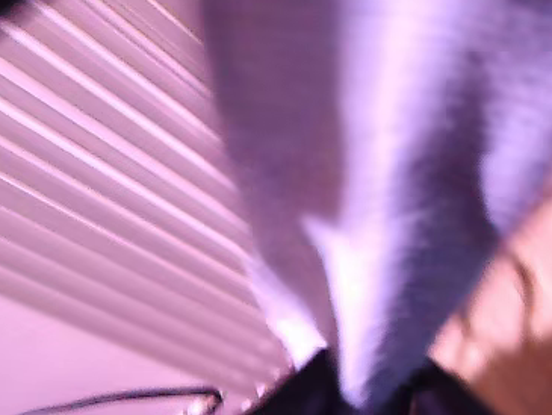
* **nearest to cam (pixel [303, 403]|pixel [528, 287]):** pixel [303, 403]
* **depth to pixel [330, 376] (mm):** 115
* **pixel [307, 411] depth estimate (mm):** 102
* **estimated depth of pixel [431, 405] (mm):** 102
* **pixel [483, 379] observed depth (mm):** 366
